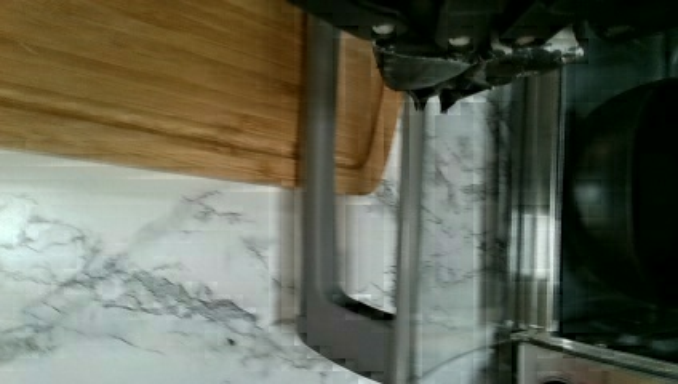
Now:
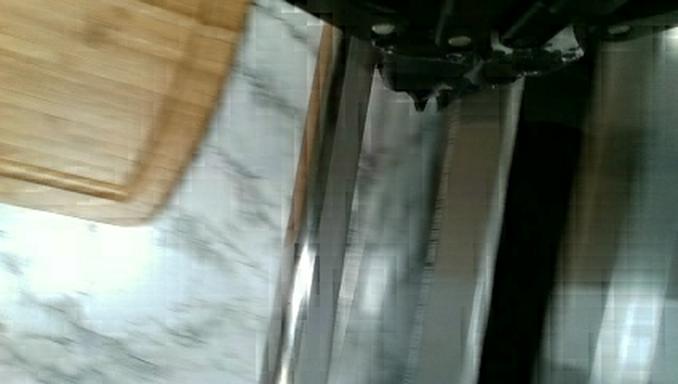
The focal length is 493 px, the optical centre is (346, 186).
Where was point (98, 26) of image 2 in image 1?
out of view
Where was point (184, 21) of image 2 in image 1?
out of view
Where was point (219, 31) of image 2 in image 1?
out of view
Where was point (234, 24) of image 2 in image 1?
out of view
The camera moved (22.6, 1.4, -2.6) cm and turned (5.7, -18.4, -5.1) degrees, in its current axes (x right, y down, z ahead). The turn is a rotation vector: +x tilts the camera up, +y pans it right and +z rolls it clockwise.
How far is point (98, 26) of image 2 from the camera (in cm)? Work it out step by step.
In image 1: out of view, so can't triangulate
Depth ≈ 29.1 cm
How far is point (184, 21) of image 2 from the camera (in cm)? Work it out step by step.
In image 1: out of view, so can't triangulate
Depth ≈ 30.6 cm
